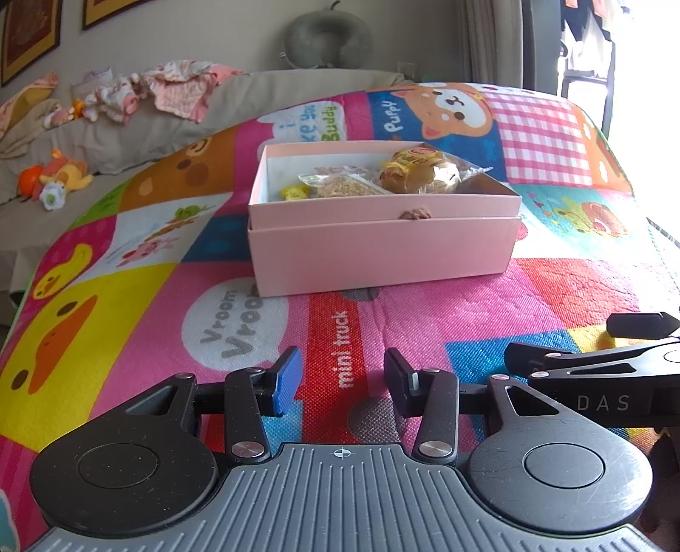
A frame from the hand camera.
Which one's further back, the spot at pixel column 466, row 243 or the spot at pixel column 533, row 227?
The spot at pixel column 533, row 227
What's the distance to the spot at pixel column 566, row 325 from the camera position?
19.0 centimetres
Any idea how far the spot at pixel column 566, row 325 is from the spot at pixel column 318, row 147?
30.8 centimetres
